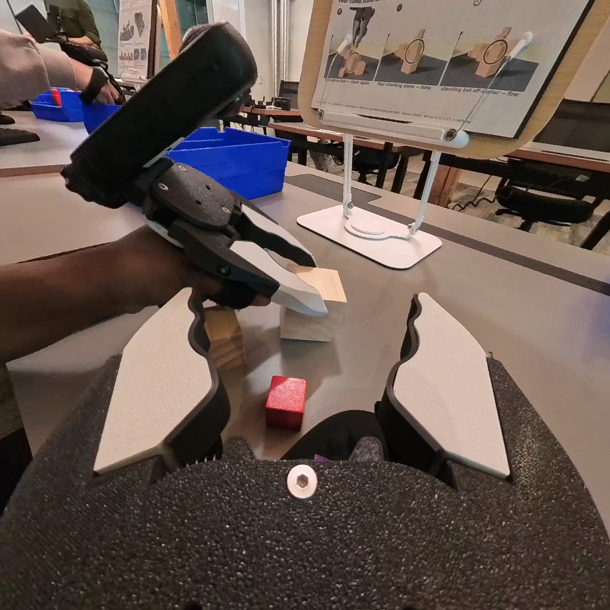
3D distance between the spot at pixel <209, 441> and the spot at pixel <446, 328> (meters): 0.09
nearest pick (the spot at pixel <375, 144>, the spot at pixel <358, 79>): spot at pixel <358, 79>
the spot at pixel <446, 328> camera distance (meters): 0.10
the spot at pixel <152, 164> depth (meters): 0.15
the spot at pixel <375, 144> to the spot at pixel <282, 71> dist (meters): 4.91
